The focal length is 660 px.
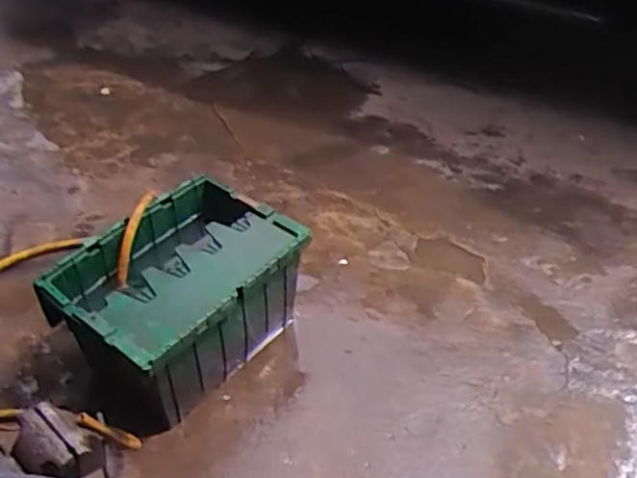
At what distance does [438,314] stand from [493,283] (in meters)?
0.272

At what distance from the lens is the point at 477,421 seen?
1770mm

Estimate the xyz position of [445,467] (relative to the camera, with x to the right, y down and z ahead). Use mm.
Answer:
(322, 578, 1656)

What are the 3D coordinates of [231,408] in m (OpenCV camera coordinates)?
(-0.239, 0.464, 1.799)

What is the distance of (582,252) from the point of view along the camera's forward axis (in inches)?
91.45

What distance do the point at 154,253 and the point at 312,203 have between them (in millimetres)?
742

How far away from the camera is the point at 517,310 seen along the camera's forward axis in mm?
2111

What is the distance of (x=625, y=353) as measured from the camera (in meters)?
1.977

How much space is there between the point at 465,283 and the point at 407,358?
382 mm

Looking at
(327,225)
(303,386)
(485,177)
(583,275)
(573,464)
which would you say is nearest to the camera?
(573,464)

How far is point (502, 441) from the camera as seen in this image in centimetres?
172.5

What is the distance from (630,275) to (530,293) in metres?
0.383

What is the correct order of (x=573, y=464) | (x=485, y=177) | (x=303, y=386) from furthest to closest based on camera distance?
(x=485, y=177) > (x=303, y=386) > (x=573, y=464)

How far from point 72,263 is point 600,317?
1.610 meters

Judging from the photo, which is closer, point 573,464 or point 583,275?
point 573,464

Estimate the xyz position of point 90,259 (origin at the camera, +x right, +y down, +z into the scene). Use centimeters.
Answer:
(-63.4, 5.8, 182.6)

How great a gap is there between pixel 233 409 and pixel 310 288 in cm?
58.2

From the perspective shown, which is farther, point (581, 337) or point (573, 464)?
point (581, 337)

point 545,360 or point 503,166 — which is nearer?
point 545,360

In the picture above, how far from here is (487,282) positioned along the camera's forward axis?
2234 mm

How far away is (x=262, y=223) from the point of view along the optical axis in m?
1.877

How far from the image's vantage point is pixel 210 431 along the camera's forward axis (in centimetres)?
176.4

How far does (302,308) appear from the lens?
2.110m
